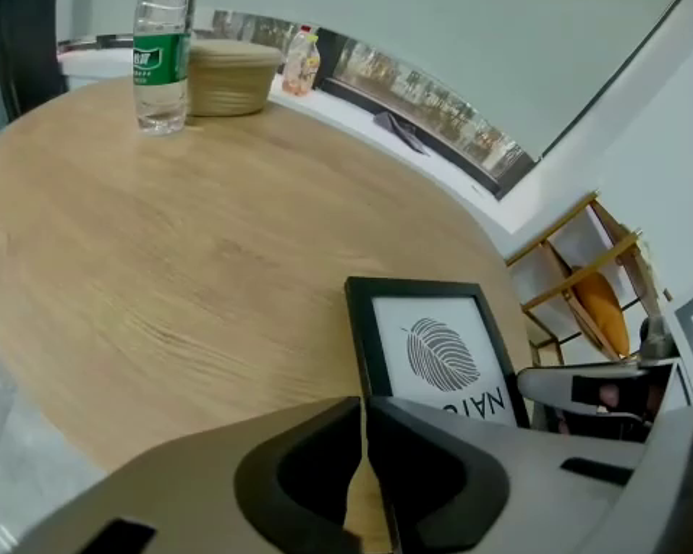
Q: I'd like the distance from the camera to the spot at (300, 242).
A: 7.6 in
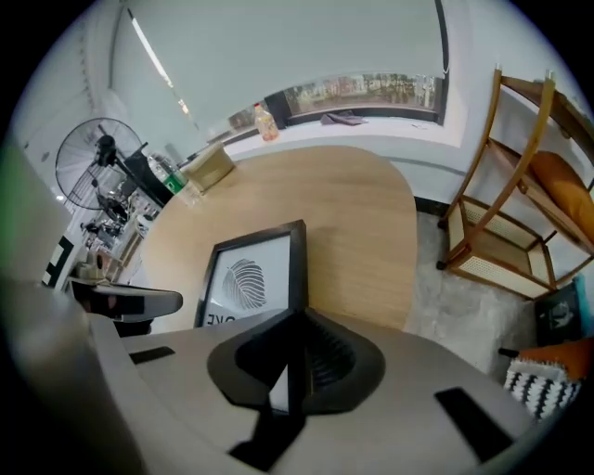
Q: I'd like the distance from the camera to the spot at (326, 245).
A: 6.3 in
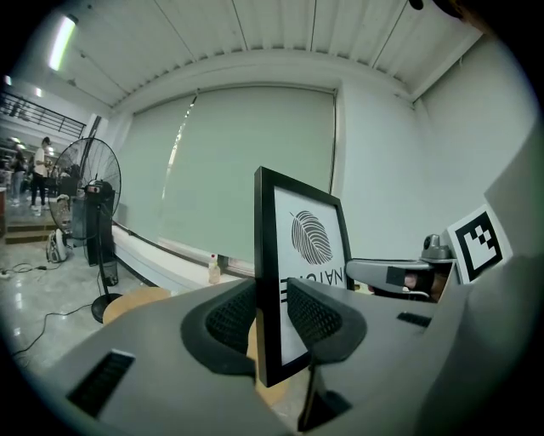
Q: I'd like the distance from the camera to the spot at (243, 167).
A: 53.5 in
